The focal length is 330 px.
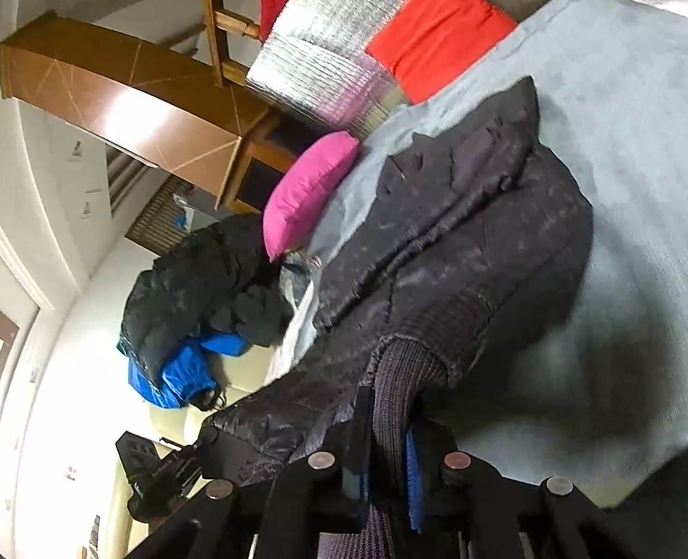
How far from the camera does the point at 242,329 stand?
3.046 ft

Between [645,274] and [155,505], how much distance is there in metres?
0.60

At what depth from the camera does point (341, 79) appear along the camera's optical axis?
103.7cm

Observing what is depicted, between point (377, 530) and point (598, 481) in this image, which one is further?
point (598, 481)

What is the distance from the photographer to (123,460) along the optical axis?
34.5cm

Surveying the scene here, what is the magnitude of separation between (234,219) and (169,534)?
118.5 centimetres

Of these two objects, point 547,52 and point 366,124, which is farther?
point 366,124

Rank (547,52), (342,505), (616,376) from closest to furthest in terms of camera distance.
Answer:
(342,505)
(616,376)
(547,52)

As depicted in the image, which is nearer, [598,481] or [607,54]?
[598,481]

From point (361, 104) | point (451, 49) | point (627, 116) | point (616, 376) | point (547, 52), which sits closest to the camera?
point (616, 376)

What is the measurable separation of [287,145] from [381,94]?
1.313ft

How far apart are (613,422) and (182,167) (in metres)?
1.54

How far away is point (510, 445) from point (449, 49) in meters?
0.88

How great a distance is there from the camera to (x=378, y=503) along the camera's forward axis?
0.08m

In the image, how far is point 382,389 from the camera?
10.5 centimetres

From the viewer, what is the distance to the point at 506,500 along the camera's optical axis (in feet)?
0.18

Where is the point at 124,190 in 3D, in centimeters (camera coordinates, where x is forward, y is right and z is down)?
(350.6, -283.8, -116.2)

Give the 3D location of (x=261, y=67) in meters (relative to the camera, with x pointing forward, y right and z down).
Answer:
(1.029, -0.327, -0.777)

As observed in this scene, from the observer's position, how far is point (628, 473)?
107mm

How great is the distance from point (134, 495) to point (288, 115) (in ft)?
4.23

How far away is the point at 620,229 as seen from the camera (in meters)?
0.17

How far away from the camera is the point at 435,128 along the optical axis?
610 millimetres

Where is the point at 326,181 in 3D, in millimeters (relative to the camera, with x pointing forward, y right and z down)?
(828, -48, -250)
